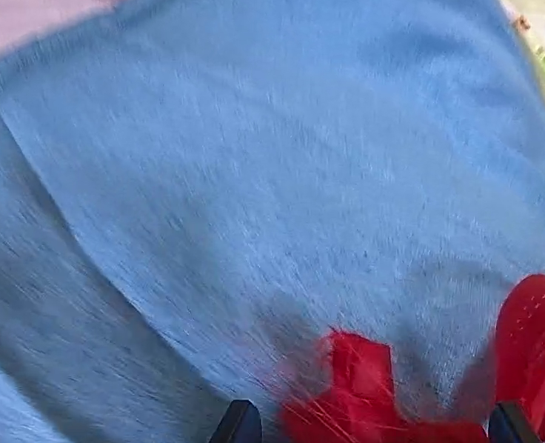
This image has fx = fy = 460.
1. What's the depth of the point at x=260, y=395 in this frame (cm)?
About 12.5 cm.
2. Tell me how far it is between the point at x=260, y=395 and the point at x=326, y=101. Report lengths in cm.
About 17.2 cm.
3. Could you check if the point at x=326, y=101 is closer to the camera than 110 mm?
Nope.
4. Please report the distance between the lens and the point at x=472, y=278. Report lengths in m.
About 0.193 m.
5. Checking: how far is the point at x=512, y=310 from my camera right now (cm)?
About 13.4 cm.
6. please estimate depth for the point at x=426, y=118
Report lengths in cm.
About 28.3 cm.
